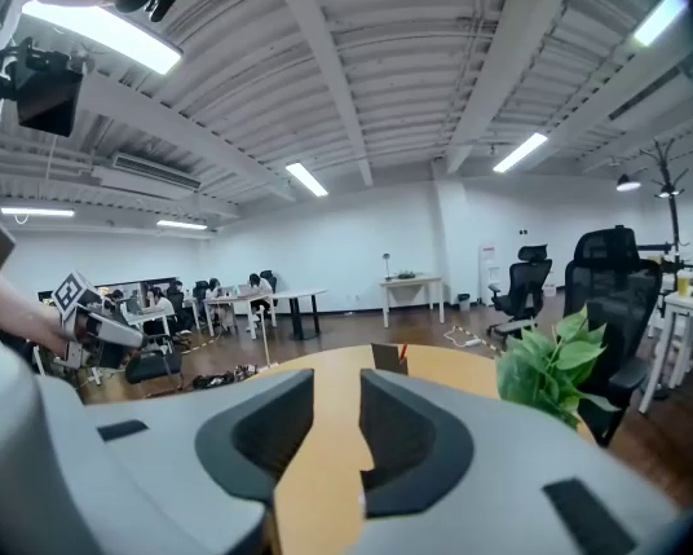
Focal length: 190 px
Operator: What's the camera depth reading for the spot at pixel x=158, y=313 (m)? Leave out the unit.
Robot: 2.32
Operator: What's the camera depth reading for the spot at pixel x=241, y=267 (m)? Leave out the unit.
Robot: 4.76
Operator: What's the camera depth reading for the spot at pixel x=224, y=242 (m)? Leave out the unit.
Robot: 4.82
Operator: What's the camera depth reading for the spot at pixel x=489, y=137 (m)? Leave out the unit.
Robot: 2.52
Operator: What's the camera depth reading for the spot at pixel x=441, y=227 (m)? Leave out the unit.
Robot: 3.69
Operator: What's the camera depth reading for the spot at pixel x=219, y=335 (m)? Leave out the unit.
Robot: 3.54
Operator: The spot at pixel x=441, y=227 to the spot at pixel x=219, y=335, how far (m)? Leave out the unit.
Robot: 5.12
